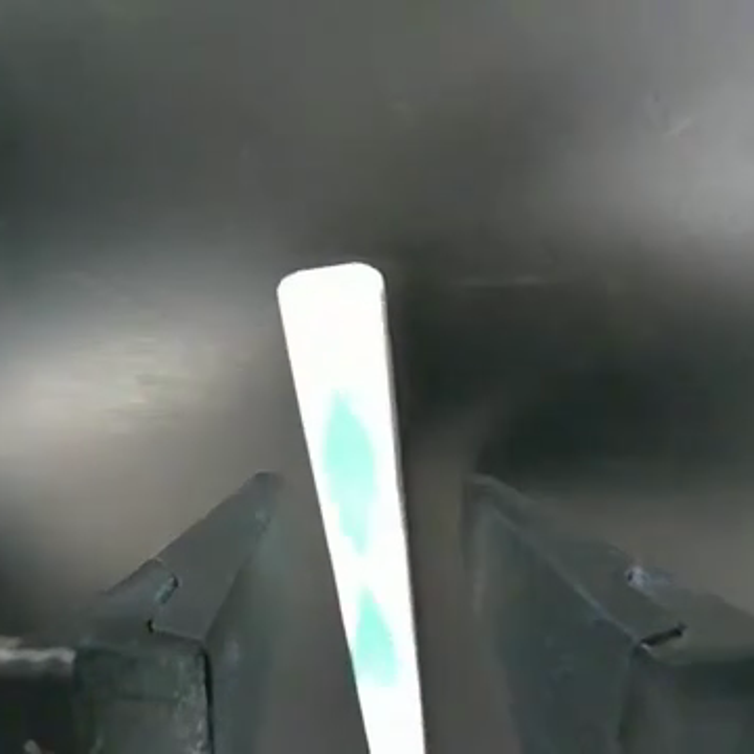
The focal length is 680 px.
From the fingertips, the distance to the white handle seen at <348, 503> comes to 0.6 cm.
